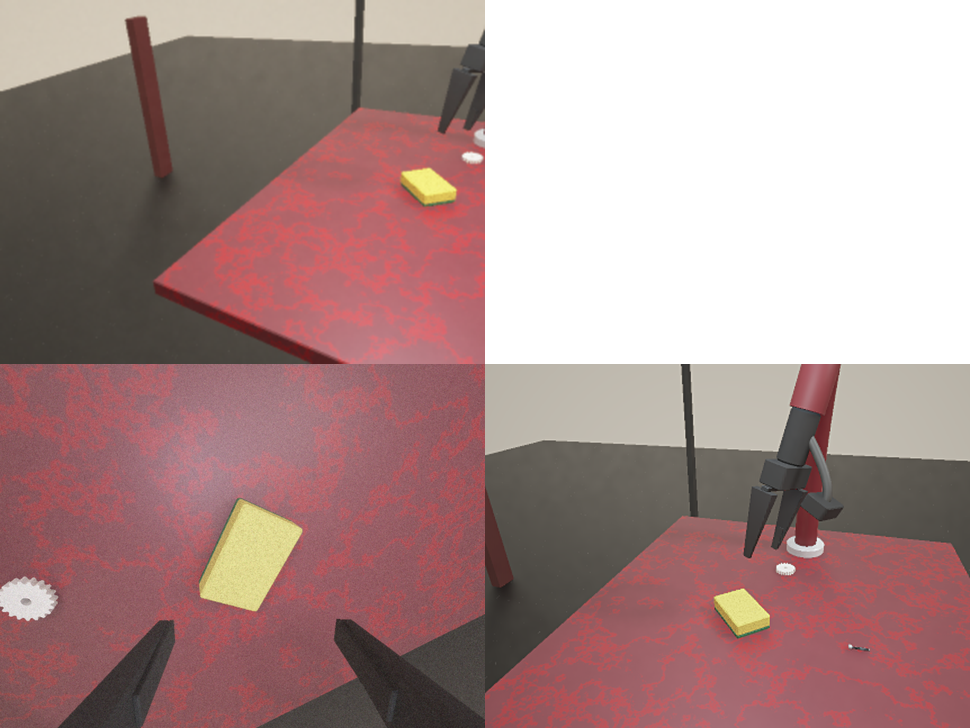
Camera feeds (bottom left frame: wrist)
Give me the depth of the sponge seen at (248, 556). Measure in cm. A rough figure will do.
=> 21 cm.
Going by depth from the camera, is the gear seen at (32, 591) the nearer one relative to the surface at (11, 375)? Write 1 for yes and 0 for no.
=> 0
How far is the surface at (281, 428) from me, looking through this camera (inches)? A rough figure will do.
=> 8 in.
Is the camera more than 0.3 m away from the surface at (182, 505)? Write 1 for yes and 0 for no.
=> 0
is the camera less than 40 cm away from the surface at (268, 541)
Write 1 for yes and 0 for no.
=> 1
